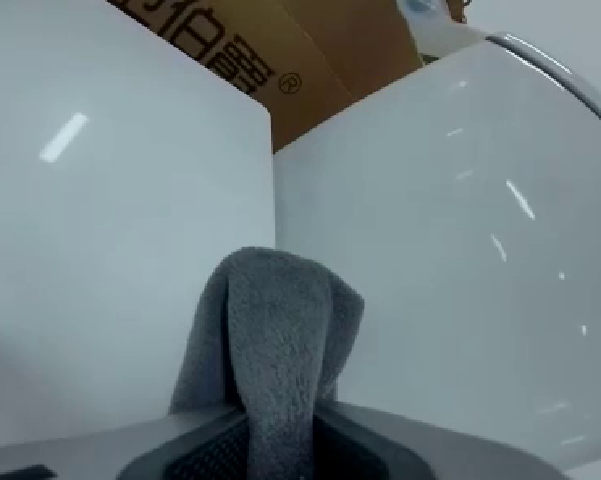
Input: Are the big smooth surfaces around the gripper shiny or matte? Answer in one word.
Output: Shiny
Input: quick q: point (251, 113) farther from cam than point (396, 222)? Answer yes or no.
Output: Yes.
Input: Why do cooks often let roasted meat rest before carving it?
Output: Resting helps the meat hold on to its juices when it is cut.
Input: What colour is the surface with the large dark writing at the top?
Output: The surface with the writing is brown.
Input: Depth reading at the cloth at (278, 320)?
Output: 9.4 centimetres.
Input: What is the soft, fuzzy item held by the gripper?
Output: It is a folded piece of cloth, like a towel.
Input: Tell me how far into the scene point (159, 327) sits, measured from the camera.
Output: 9.7 centimetres.
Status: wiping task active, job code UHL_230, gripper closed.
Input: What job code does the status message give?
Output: The job code is UHL_230.
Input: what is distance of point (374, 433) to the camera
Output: 6.0 centimetres.
